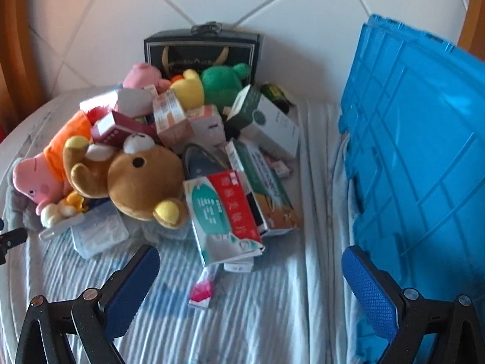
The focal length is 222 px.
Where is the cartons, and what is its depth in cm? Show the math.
Position in the image: (227, 214)
Edges: (211, 175), (234, 260)
Span in pixels = √((234 - 211)² + (260 - 175)²) = 88 px
True span ≈ 10.7 cm
Depth = focal length · true span / span in pixels = 222 · 10.7 / 88 = 27.0 cm
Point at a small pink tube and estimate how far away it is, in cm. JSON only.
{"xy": [203, 287], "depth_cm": 25.8}
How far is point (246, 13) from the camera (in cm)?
48.7
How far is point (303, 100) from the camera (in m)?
0.64
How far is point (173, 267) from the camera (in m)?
0.29
